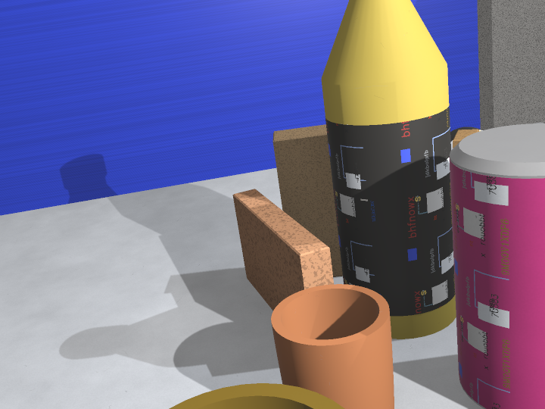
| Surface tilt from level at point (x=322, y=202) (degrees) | 90 degrees |
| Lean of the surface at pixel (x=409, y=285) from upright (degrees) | 0 degrees |
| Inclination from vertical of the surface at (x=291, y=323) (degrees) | 1 degree |
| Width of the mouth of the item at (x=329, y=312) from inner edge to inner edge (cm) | 4.5 cm |
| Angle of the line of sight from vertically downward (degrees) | 70 degrees |
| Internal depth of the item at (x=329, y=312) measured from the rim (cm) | 4.8 cm |
